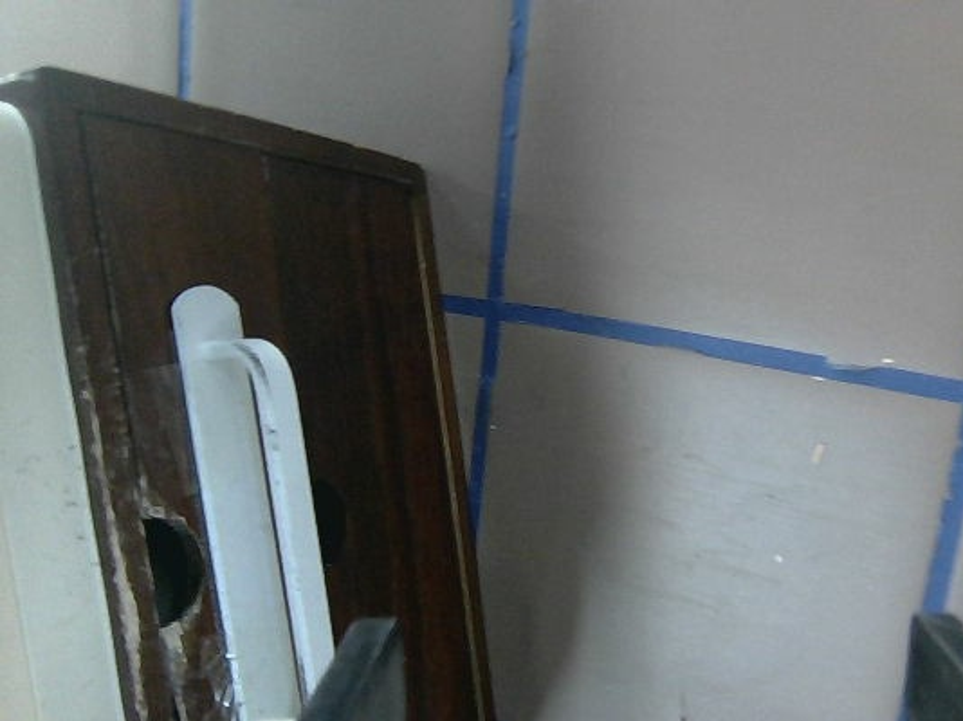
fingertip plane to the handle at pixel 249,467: 15.2 centimetres
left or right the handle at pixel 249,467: Left
